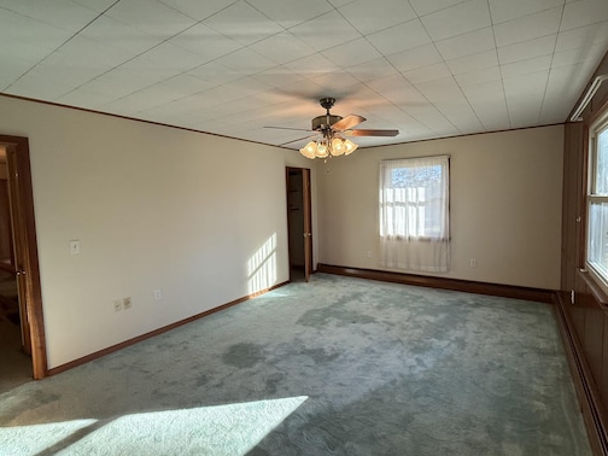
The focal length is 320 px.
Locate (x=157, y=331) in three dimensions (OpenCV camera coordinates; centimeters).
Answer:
(-162, 114, 373)

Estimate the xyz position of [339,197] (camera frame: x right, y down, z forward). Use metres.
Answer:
(0.70, -0.60, 6.08)

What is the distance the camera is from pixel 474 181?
4.60 meters

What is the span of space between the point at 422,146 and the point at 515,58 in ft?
9.97

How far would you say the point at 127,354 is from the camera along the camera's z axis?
10.8ft

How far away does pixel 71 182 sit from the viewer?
3.05 m

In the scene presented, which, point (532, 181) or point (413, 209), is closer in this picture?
point (532, 181)

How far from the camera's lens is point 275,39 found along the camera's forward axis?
1782mm

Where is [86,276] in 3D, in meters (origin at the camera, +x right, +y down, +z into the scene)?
(-2.04, 0.45, 3.19)

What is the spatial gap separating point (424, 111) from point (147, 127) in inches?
118

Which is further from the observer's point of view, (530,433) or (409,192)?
(409,192)

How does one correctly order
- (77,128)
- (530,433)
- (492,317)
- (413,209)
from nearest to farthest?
(530,433) < (77,128) < (492,317) < (413,209)

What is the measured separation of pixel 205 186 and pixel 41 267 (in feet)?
6.08

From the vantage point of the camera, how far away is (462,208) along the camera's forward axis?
4.75 m

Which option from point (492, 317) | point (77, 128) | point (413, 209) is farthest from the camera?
point (413, 209)

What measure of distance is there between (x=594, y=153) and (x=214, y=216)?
405 centimetres

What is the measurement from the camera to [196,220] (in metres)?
4.13

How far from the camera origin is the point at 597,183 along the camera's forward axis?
2463mm

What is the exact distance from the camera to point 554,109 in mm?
3234

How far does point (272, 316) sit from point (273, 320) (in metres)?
0.12

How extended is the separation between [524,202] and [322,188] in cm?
337

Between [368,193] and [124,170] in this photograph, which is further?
[368,193]

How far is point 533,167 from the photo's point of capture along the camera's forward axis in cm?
413
